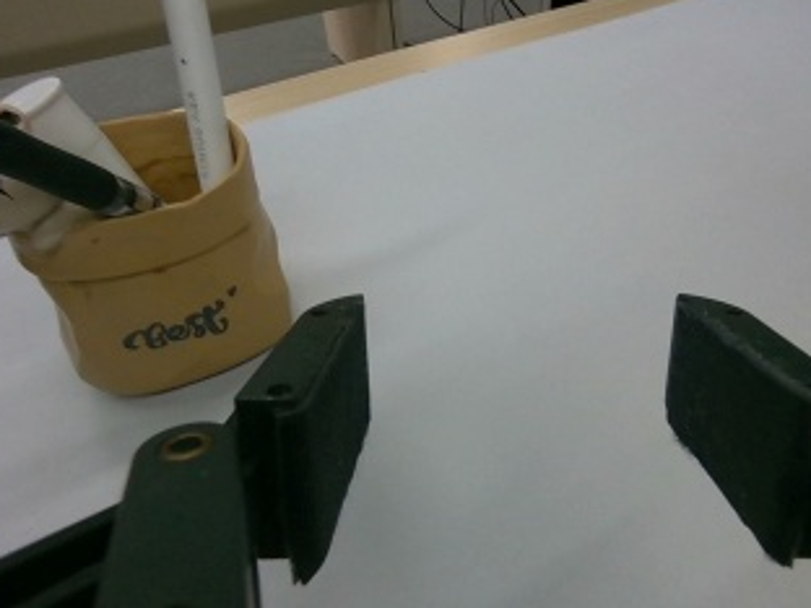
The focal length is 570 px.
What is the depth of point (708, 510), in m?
0.18
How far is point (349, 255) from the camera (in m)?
0.27
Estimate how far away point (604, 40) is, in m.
0.44
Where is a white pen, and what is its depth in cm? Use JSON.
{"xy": [193, 74], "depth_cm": 18.2}
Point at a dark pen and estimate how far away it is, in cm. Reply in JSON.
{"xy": [35, 157], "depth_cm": 13.2}
